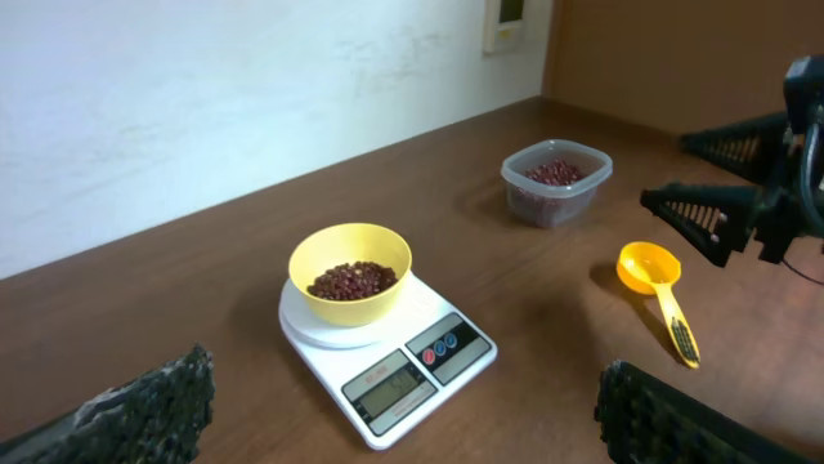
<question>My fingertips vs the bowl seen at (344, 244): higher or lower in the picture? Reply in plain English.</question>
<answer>In the picture, the fingertips appear lower than the bowl seen at (344, 244).</answer>
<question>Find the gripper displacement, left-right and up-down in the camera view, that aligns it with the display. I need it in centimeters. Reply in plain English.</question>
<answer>The end effector points straight at the display after shifting 1.5cm to the left and 21.4cm down.</answer>
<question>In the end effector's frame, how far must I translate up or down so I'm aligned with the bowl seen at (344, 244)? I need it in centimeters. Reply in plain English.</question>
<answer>The gripper's vertical error to the bowl seen at (344, 244), expressed in its own frame, is 14.2cm down.</answer>
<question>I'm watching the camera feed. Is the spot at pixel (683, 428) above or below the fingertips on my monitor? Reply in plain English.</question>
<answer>In the photo, the spot at pixel (683, 428) is below the fingertips.</answer>
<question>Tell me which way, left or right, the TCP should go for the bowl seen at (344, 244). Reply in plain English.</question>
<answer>The bowl seen at (344, 244) lies to the gripper's left.</answer>
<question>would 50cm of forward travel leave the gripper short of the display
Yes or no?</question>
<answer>No.</answer>
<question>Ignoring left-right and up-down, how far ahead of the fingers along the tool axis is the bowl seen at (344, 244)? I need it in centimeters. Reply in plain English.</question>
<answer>The forward distance from the fingertips along the gripper's axis to the bowl seen at (344, 244) is 33.7cm.</answer>
